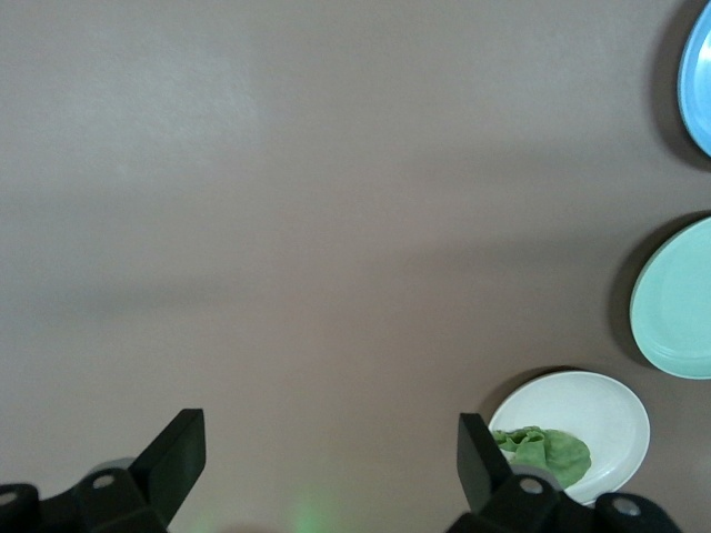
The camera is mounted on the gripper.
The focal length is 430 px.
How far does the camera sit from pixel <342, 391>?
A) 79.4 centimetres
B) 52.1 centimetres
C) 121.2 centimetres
B
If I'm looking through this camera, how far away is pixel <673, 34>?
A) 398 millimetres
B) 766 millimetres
A
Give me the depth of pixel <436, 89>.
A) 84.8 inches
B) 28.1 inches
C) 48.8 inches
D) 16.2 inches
D
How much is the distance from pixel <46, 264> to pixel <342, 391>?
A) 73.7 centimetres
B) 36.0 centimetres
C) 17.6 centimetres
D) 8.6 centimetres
B
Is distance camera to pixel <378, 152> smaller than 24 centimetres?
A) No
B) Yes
A
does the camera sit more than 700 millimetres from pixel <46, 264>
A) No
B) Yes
A
